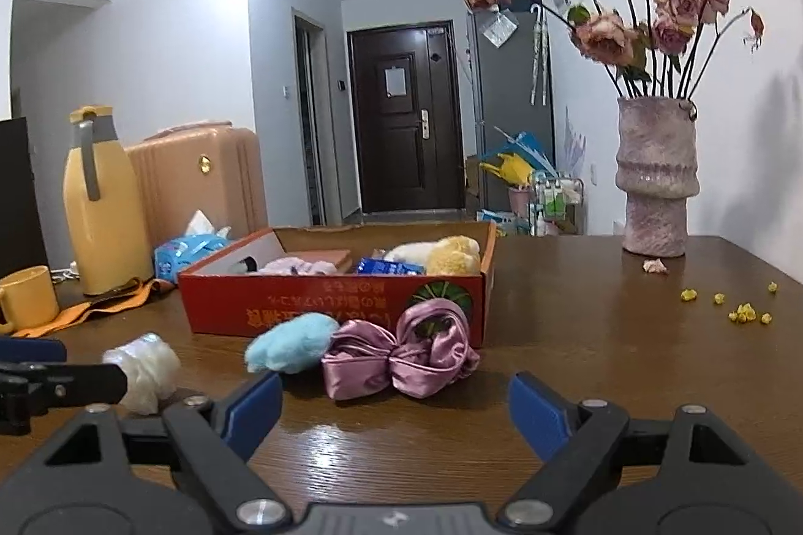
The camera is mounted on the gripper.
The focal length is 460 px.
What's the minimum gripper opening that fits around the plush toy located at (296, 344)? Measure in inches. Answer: 1.7 in
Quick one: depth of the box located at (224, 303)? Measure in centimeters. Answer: 45.1 cm
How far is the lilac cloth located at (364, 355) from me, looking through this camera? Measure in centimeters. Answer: 34.4 cm
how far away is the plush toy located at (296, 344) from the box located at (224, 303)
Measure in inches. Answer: 5.7 in
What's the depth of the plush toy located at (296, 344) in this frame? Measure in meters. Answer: 0.349 m
